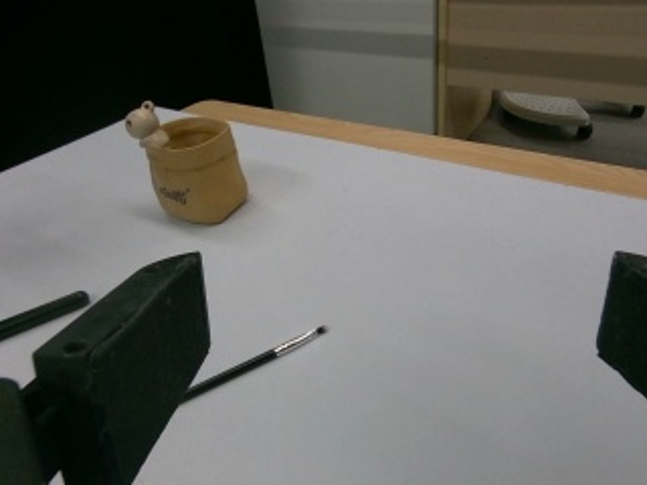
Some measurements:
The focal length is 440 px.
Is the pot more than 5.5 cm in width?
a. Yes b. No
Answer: a. Yes
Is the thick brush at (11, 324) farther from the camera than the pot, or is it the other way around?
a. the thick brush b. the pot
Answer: b. the pot
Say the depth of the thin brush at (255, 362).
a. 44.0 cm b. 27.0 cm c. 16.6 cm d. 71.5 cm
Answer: b. 27.0 cm
